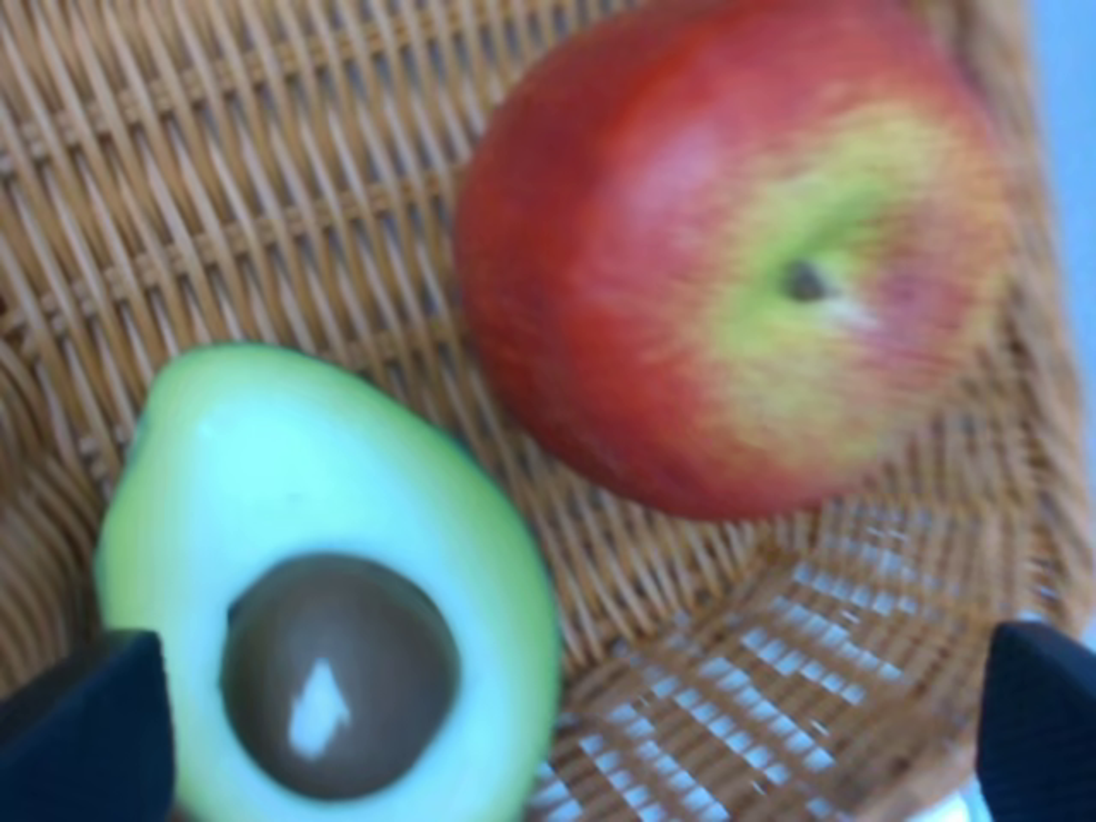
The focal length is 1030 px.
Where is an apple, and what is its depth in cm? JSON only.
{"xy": [737, 257], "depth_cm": 12.7}
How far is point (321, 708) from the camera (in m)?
0.135
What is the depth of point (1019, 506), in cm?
20.2
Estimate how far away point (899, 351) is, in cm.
14.0
